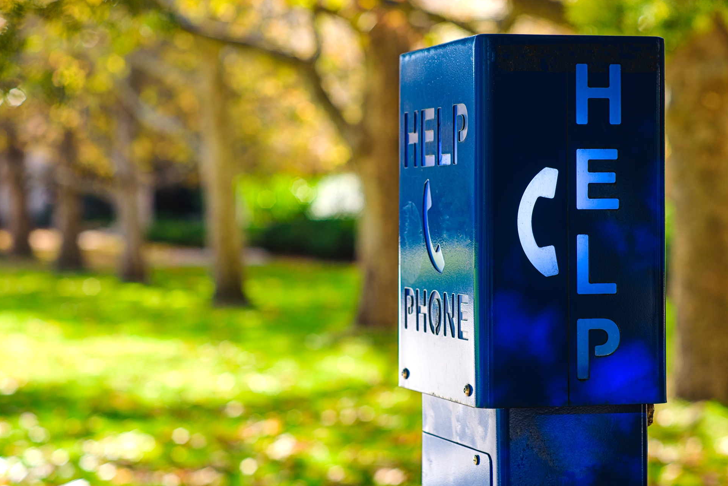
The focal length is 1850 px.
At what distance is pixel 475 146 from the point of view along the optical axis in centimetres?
432

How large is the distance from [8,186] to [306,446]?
38455 millimetres

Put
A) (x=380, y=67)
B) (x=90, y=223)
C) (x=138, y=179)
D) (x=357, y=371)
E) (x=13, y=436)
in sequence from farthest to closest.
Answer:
1. (x=90, y=223)
2. (x=138, y=179)
3. (x=380, y=67)
4. (x=357, y=371)
5. (x=13, y=436)

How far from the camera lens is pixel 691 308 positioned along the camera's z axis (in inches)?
542

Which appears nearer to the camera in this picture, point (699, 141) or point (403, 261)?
point (403, 261)

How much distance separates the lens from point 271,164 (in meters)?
44.7

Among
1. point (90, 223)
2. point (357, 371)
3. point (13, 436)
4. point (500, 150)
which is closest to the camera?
point (500, 150)

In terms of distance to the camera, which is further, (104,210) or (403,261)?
(104,210)

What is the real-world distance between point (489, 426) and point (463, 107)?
0.77 m

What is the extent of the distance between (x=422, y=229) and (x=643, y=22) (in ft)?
22.7

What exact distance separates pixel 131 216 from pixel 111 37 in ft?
71.4

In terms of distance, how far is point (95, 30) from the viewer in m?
19.9

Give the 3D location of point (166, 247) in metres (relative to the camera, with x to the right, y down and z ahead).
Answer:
(-6.31, 0.16, 59.05)

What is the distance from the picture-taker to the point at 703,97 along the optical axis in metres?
13.6

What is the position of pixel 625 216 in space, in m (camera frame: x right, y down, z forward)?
(0.63, -0.06, 4.45)

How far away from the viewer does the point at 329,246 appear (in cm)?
5015

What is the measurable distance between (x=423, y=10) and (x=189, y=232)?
4206 cm

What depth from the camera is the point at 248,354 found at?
21.0 meters

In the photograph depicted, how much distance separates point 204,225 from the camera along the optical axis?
193 ft

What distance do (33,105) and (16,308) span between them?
25.5 feet

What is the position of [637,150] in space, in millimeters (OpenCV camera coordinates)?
(658, -222, 4453)

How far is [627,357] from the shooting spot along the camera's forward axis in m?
4.46

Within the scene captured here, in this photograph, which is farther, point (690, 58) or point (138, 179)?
point (138, 179)
